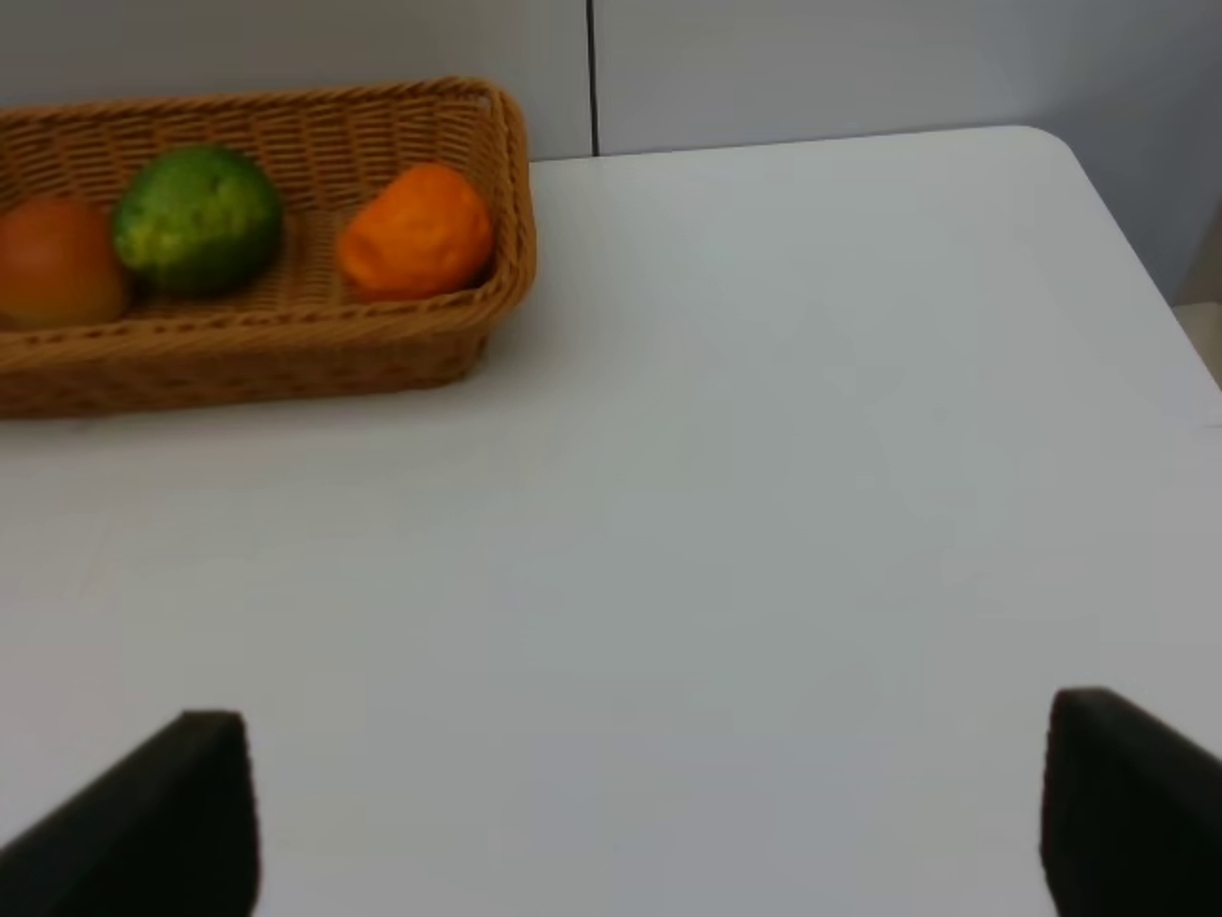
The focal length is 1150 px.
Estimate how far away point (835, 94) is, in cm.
68.7
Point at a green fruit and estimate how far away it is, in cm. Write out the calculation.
Location: (197, 228)
Endpoints: (197, 146), (197, 295)
Size in the image = 295 - 146 = 149 px
Real size ~ 7.2 cm
Distance = focal length * real size / size in the image = 1150 * 7.2 / 149 = 55.6 cm
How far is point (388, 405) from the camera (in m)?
0.552
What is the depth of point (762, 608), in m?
0.462
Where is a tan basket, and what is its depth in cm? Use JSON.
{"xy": [287, 339], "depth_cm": 48.6}
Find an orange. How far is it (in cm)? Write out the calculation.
Location: (417, 243)
Endpoints: (361, 295), (476, 191)
Size in the image = sqrt((476 - 361)**2 + (295 - 191)**2) = 155 px
Real size ~ 7.2 cm
Distance = focal length * real size / size in the image = 1150 * 7.2 / 155 = 53.4 cm
